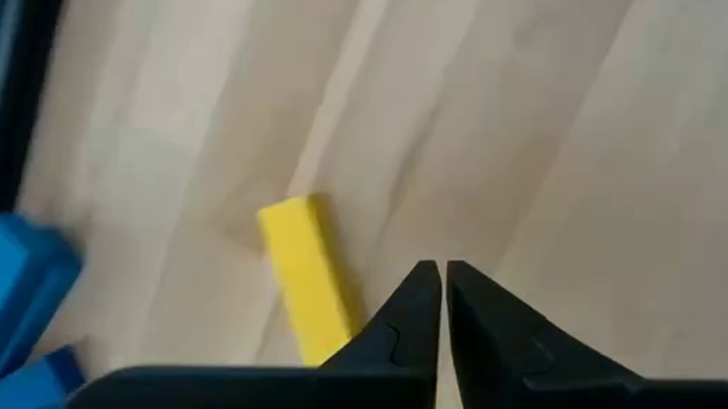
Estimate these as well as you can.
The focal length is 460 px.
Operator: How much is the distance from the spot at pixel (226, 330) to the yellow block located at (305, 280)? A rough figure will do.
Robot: 2in
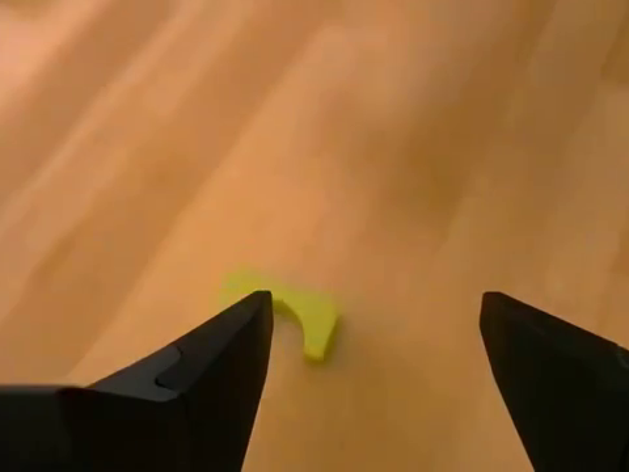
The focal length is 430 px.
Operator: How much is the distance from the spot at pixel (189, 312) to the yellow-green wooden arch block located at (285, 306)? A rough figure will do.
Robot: 2in
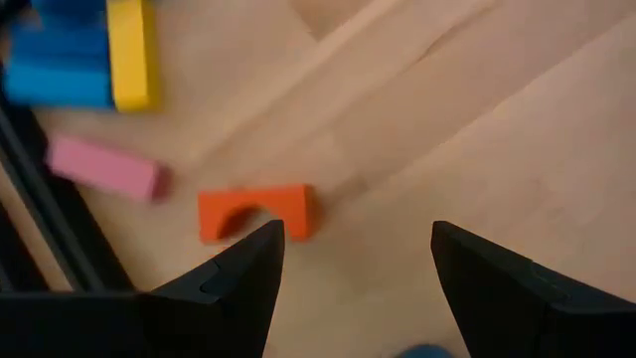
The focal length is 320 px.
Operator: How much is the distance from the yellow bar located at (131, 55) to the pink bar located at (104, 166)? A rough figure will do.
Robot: 3in
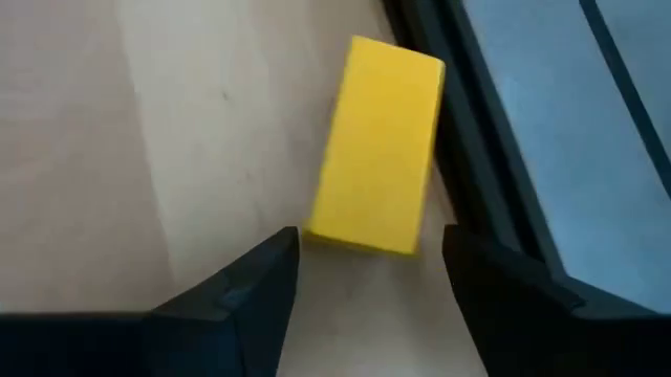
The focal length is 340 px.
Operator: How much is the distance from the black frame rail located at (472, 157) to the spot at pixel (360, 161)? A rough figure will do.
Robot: 2in
